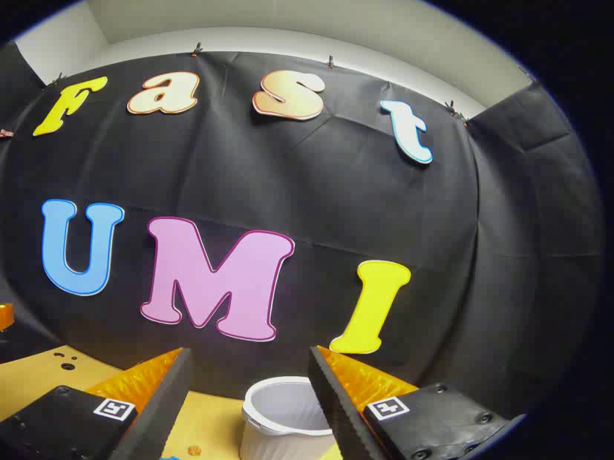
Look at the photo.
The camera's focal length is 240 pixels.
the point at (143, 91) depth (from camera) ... 47.7 centimetres
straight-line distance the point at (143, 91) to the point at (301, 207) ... 62.9 centimetres
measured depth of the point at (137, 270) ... 47.4 centimetres
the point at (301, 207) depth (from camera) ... 55.8 centimetres
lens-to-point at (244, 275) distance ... 52.1 centimetres
